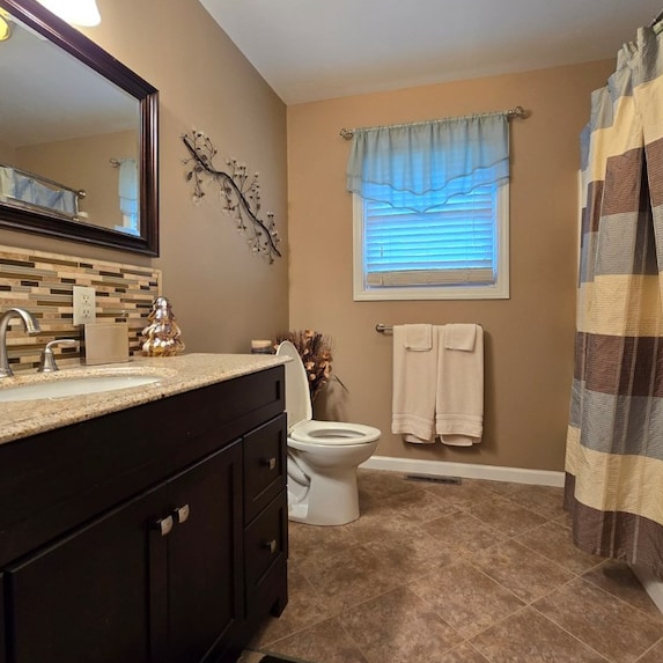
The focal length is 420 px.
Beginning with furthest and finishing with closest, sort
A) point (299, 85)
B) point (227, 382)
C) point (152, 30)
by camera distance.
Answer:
point (299, 85) → point (152, 30) → point (227, 382)

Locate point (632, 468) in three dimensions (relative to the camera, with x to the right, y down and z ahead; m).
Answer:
(1.02, 0.46, 1.39)

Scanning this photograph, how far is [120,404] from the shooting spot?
0.71 meters

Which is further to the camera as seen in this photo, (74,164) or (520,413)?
(520,413)

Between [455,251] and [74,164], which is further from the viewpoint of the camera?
[455,251]

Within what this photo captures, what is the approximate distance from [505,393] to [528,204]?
1105 mm

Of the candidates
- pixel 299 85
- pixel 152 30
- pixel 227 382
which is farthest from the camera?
pixel 299 85

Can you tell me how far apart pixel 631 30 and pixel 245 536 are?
2755 millimetres

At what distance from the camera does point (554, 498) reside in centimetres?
222

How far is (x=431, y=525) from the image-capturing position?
6.36 feet

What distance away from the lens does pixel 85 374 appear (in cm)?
110

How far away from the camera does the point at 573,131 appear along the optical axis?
7.36 feet

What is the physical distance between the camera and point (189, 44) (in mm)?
1718

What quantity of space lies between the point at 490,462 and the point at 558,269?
1.19m

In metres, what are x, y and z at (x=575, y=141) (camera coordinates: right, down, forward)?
(1.36, -1.06, 2.24)

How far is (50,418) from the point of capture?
60cm

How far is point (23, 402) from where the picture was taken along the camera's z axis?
0.71 meters

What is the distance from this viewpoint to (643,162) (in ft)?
4.42

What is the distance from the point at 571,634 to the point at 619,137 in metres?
1.66

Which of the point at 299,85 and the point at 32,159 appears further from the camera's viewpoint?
the point at 299,85

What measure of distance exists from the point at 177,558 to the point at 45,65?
130 cm

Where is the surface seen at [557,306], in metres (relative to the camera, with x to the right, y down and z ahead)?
(1.28, -0.15, 2.32)

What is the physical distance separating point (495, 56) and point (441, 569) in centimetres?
250
